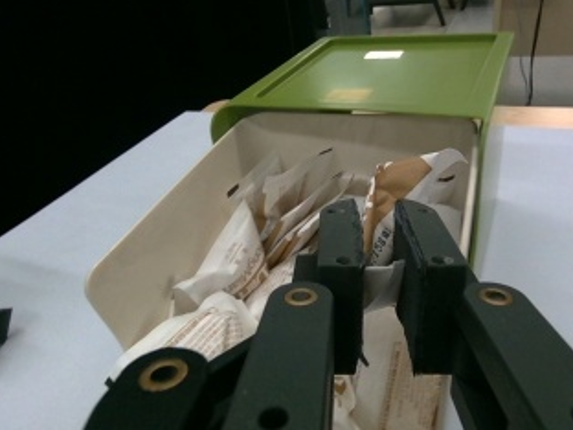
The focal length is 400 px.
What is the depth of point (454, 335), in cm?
7.5
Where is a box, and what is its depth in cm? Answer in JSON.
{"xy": [384, 98], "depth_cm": 19.8}
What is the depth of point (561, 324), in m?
0.23
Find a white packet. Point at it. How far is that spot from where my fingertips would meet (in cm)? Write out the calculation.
Where the fingertips would meet: at (374, 232), depth ~ 11.2 cm
White packet: at (230, 272), depth ~ 20.0 cm
Ahead = object depth - fingertip depth = 20.0 - 11.2 = 8.8 cm
Right of the fingertips ~ -6.5 cm
Down from the fingertips ~ 2.5 cm
Total distance = sqrt(ahead**2 + right**2 + down**2) = sqrt(8.8**2 + (-6.5)**2 + 2.5**2) = 11.2 cm
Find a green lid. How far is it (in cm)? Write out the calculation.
Position in the image: (417, 74)
Edge pixels: (247, 89), (502, 72)
Size in pixels = sqrt((502 - 247)**2 + (89 - 72)**2) = 256 px
Actual size ~ 13.7 cm
Depth = focal length * actual size / size in pixels = 400 * 13.7 / 256 = 21.4 cm
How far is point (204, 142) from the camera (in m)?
0.48
